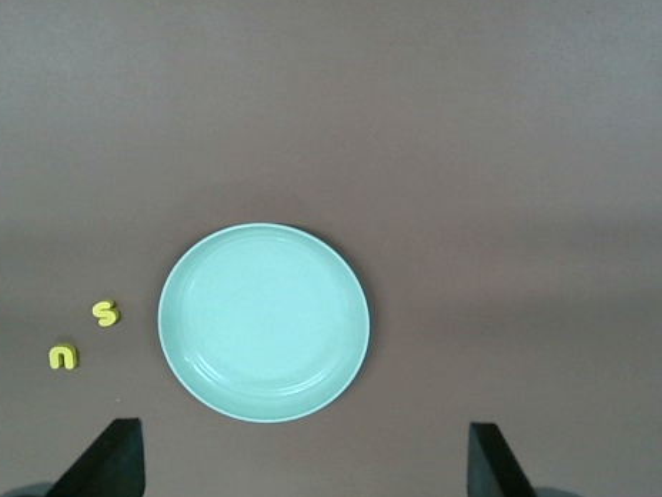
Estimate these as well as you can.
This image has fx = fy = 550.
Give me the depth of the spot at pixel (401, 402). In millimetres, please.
564 mm.
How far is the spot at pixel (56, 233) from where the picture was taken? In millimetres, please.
531 mm.
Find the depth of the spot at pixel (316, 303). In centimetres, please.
53.7 cm.
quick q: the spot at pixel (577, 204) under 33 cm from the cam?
No.
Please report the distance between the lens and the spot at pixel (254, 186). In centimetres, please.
51.5 cm.
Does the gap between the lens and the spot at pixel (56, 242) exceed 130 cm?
No.
